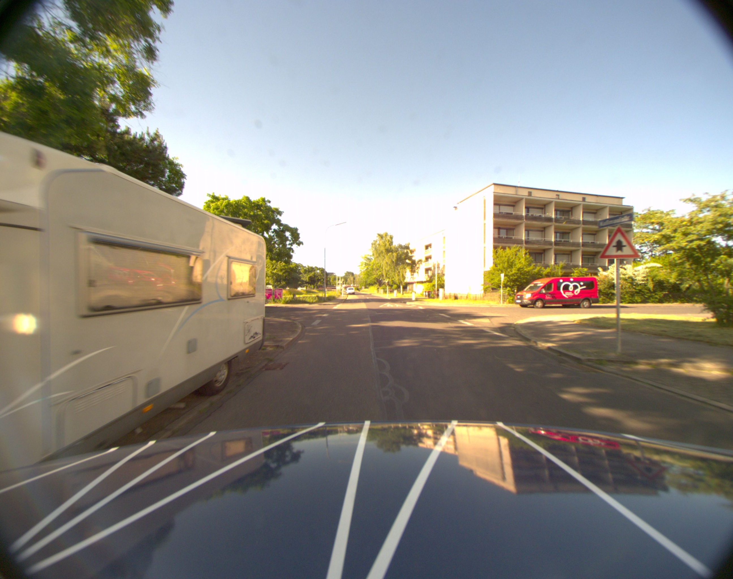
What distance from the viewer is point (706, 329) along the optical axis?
8.68 metres

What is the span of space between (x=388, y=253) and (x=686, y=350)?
41.7 meters

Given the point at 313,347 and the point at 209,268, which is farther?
the point at 313,347

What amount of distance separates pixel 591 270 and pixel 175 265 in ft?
137

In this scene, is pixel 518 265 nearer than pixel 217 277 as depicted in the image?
No

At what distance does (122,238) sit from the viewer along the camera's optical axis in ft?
7.15

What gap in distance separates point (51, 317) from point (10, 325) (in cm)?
19

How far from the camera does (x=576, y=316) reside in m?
14.6

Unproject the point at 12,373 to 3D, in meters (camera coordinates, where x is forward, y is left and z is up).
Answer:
(1.52, 2.10, -0.48)

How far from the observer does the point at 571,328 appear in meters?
10.2

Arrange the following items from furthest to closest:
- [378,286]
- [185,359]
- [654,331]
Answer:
[378,286], [654,331], [185,359]

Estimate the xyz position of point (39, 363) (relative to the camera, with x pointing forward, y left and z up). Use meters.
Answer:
(1.66, 2.11, -0.46)

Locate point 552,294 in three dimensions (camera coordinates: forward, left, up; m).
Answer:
(19.75, -14.19, -0.18)

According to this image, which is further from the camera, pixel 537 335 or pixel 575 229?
pixel 575 229

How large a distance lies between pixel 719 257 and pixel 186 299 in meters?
15.2

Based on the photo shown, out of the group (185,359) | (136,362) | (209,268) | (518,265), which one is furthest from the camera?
(518,265)

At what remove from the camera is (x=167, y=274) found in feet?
9.10

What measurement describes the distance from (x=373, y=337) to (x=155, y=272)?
6712mm

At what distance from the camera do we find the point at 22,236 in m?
1.56

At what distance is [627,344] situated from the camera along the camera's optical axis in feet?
23.9

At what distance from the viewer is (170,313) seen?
2.82 metres

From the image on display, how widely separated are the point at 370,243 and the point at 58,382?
52564 millimetres

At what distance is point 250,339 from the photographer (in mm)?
4738
